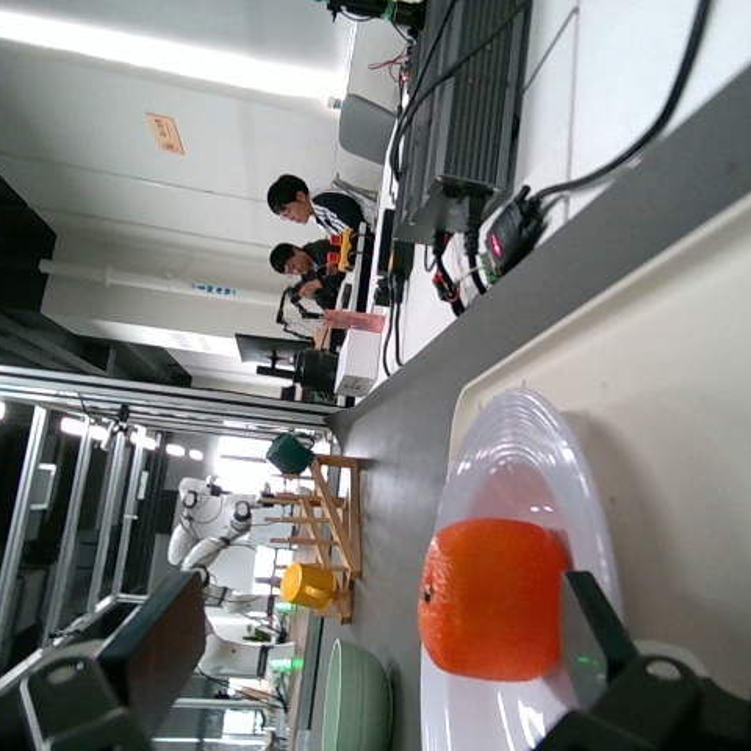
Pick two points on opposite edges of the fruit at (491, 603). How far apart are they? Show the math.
Actual span ≈ 6.3 cm
Edge pixels: (483, 677), (502, 520)
Apparent span = √((502 − 483)² + (677 − 520)²) = 158 px
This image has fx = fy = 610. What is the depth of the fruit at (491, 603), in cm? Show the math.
Depth = focal length × actual span / apparent span = 610 × 6.3 / 158 = 24.3 cm
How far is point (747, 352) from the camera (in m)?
0.18
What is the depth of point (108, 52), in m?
3.09
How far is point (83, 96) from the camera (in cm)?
340.2
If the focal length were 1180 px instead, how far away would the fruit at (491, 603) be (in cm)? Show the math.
Depth = focal length × actual span / apparent span = 1180 × 6.3 / 158 = 47.1 cm
